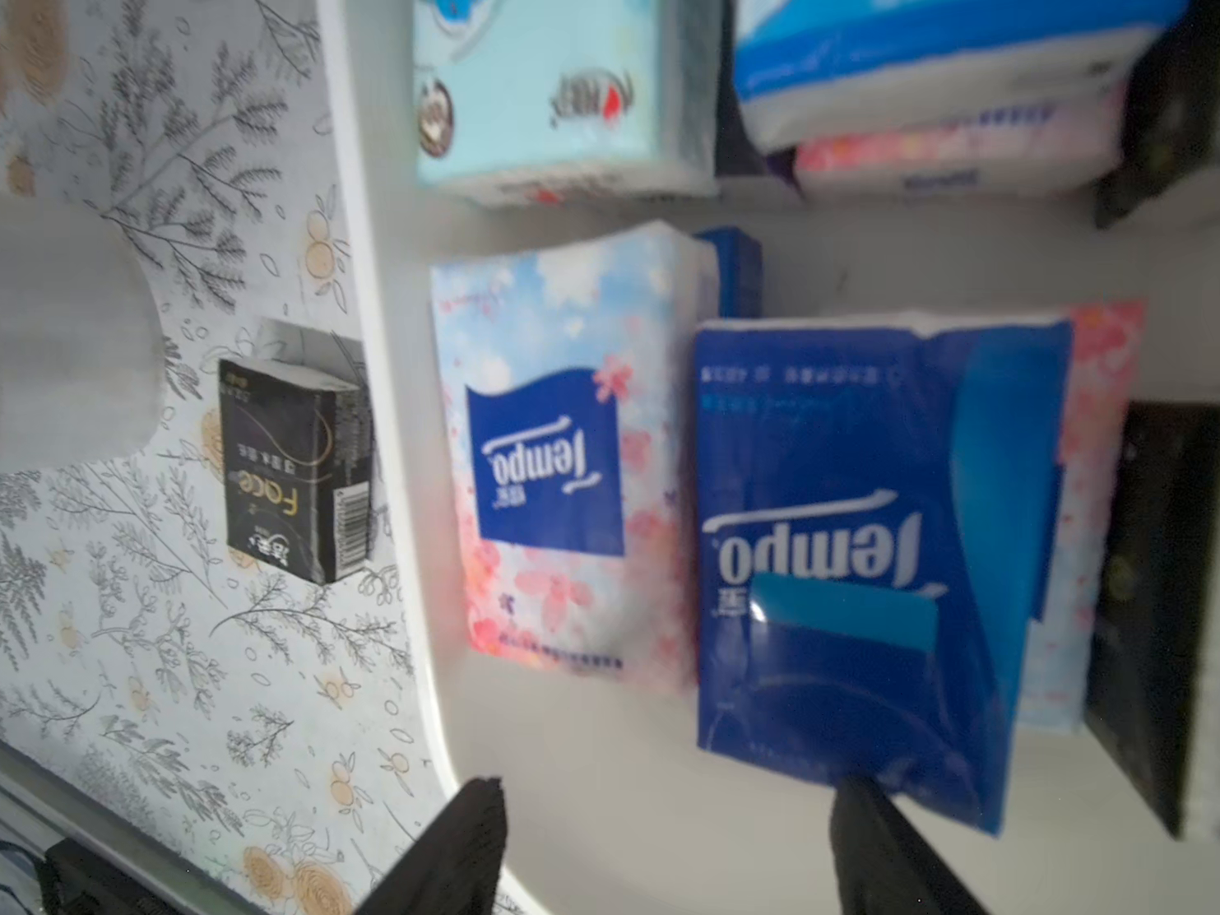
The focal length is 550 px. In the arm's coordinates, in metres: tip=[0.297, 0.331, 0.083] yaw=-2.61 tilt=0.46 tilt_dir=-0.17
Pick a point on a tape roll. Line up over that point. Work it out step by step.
Tape roll: pixel (25, 344)
Spot straight below the gripper: (755, 644)
Offset right in the picture ≈ -0.244 m
Offset up in the picture ≈ 0.080 m
Picture right, in the arm's axes = (cos(yaw), sin(yaw)) = (cos(-2.61), sin(-2.61)) = (-0.862, -0.507)
Picture up, in the arm's axes = (-sin(yaw), cos(yaw)) = (0.507, -0.862)
Move = offset right · picture right + offset up · picture up = -0.244 · (-0.862, -0.507) + 0.080 · (0.507, -0.862) = (0.251, 0.055) m
Target = tip + move = (0.297, 0.331) + (0.251, 0.055) = (0.548, 0.386) m
Length of the move = √(0.251² + 0.055²) = 0.257 m
Already lined up (within 0.02 m)? 0.257 ≥ 0.02, so no
